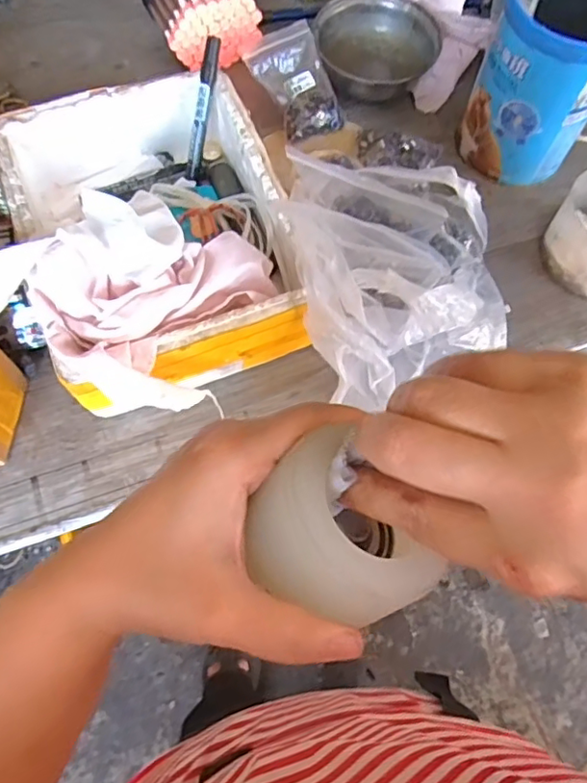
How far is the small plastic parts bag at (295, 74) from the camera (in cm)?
65.7
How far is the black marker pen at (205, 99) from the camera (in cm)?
57.6
